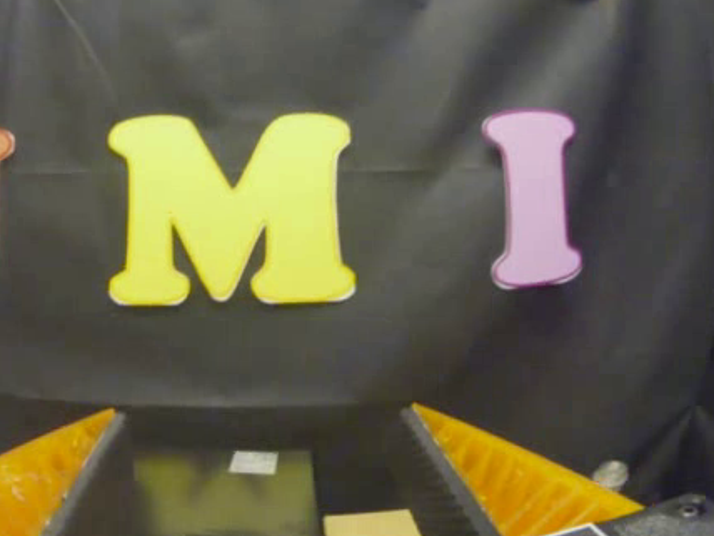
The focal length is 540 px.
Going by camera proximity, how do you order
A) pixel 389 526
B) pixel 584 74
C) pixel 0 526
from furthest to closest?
1. pixel 584 74
2. pixel 389 526
3. pixel 0 526

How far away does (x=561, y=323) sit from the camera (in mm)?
831

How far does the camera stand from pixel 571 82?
0.779 meters

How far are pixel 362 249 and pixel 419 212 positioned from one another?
104 millimetres

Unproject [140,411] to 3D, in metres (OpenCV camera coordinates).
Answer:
(-0.307, 0.252, 0.724)

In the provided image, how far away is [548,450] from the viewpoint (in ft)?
2.824

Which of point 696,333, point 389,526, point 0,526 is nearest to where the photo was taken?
point 0,526

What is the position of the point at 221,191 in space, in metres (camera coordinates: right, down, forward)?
(-0.191, -0.123, 0.734)

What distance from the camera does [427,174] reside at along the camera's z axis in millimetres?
782

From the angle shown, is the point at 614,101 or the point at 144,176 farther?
the point at 614,101

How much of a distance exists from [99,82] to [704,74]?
42.73 inches

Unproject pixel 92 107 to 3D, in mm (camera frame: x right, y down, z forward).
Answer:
(-378, -262, 676)

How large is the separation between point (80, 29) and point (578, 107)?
31.31 inches

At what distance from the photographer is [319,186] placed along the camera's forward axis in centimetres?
76.1

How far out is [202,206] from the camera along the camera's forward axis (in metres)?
0.731

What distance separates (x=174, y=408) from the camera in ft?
2.404

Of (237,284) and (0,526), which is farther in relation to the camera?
(237,284)

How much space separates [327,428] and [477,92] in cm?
62.4

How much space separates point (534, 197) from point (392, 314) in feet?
0.973

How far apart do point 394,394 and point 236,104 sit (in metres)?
0.547

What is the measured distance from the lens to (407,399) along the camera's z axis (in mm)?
805

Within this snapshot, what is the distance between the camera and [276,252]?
75.7 centimetres
